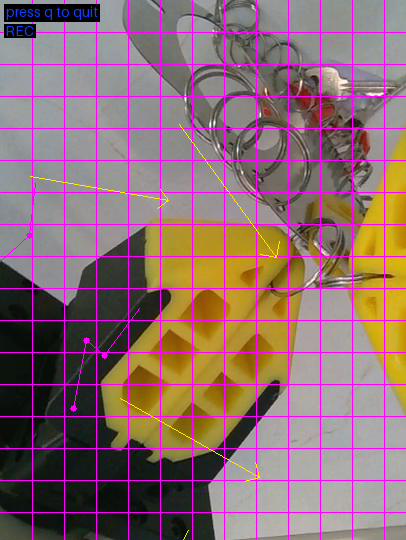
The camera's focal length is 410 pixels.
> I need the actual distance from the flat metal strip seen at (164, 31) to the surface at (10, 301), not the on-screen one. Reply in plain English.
The Euclidean distance from the flat metal strip seen at (164, 31) to the surface at (10, 301) measures 7.3 in.
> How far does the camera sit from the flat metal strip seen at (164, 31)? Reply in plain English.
In camera coordinates, the flat metal strip seen at (164, 31) has a depth of 9.2 in.
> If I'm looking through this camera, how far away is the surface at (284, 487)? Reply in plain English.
From the lens, the surface at (284, 487) is about 20.0 in away.
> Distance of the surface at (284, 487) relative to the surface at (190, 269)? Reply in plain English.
The straight-line distance between the surface at (190, 269) and the surface at (284, 487) is 20.2 in.
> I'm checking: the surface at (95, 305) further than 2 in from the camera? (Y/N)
Y
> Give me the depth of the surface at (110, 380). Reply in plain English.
In this image, the depth of the surface at (110, 380) is roughly 3.6 in.
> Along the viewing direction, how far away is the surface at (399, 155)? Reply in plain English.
The surface at (399, 155) has a depth from the camera of 2.6 in.
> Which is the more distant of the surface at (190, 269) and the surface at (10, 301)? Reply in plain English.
Of the two, the surface at (190, 269) and the surface at (10, 301), the farther is the surface at (10, 301).
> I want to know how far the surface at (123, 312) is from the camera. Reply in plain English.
The range from the camera to the surface at (123, 312) is 3.6 in.
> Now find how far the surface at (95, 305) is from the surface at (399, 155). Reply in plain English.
The Euclidean distance from the surface at (399, 155) to the surface at (95, 305) measures 3.0 in.
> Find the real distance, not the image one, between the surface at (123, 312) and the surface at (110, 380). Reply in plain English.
The distance of the surface at (123, 312) from the surface at (110, 380) is about 0.6 in.
